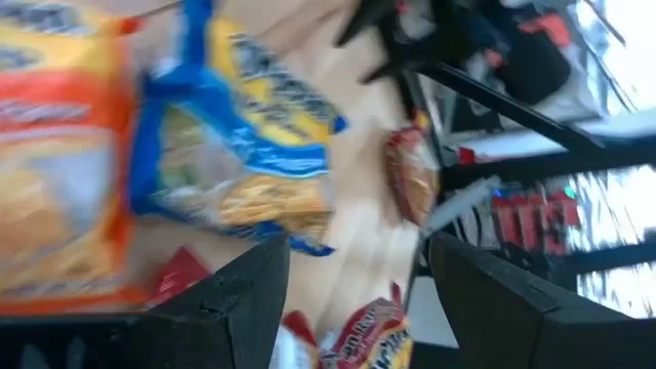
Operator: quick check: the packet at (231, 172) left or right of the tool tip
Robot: Left.
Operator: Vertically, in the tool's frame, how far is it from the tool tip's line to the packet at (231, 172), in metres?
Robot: Up by 0.011 m.
